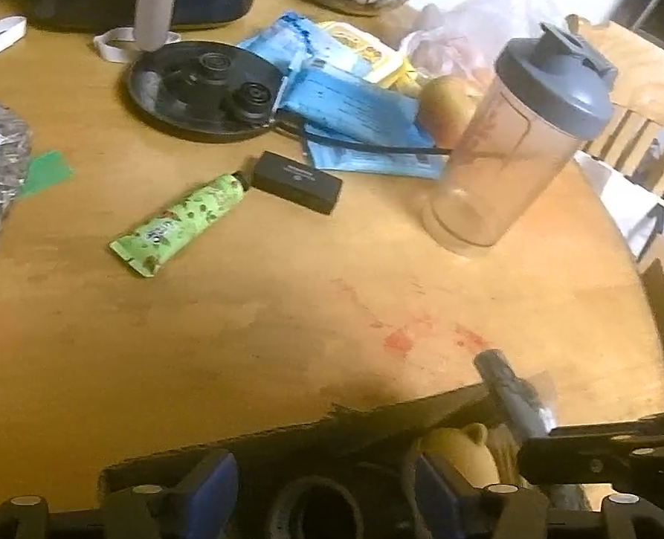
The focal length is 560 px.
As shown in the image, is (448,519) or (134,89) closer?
(448,519)

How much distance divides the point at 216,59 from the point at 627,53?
0.587 m

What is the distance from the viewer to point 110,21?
47.2 centimetres

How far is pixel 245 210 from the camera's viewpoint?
1.291ft

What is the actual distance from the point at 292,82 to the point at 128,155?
0.519 ft

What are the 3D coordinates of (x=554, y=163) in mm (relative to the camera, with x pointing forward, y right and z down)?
(360, 154, -77)

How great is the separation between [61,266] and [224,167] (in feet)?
0.495

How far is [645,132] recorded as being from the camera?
2.531ft

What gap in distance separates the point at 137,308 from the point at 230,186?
4.24 inches

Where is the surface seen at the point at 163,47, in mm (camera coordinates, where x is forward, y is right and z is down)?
(466, -154, -208)

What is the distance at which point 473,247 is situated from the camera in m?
0.434

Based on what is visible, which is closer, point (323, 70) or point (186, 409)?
point (186, 409)

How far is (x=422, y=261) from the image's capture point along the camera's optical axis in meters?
0.421

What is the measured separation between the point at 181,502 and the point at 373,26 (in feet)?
2.247

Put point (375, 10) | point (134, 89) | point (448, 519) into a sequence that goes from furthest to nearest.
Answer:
point (375, 10), point (134, 89), point (448, 519)

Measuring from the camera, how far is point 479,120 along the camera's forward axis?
38.2 cm

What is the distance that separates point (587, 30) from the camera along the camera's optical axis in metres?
0.612

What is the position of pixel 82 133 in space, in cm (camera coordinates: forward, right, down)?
(39.3, -19.3, -11.1)

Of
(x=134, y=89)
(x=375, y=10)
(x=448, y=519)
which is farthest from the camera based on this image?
(x=375, y=10)

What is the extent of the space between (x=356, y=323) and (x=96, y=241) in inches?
7.08

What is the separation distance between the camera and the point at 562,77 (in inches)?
12.44

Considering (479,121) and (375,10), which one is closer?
(479,121)

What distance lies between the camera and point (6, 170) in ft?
1.060
